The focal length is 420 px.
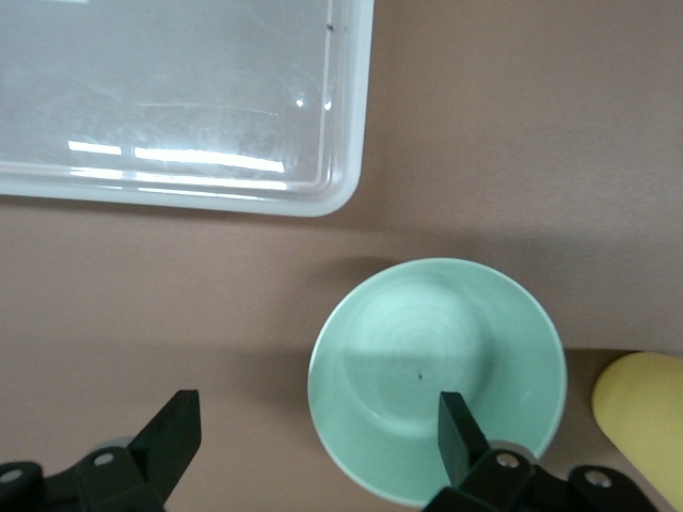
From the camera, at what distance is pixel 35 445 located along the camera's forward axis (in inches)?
9.15

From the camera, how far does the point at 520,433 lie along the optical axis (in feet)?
0.68

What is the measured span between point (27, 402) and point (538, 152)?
31.4cm

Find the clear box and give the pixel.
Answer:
(342, 160)

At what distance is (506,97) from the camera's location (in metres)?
0.22

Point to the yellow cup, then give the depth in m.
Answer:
(646, 421), 0.200 m

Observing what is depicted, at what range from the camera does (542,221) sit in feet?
0.74

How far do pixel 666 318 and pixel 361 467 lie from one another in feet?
0.63

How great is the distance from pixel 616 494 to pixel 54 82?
28.1 cm

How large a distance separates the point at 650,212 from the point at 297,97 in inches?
8.01

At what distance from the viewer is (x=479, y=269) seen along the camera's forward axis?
0.638 feet

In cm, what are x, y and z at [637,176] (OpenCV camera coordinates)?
(16.1, -4.6, 22.5)

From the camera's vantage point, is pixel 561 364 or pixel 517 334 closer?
pixel 561 364

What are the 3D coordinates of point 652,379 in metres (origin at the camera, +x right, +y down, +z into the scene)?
(0.158, 0.061, 0.211)

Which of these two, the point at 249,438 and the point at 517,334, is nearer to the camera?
the point at 517,334

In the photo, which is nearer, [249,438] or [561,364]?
[561,364]

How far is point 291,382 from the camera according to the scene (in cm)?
23.3

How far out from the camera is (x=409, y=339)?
0.758 feet

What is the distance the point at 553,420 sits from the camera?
0.639ft
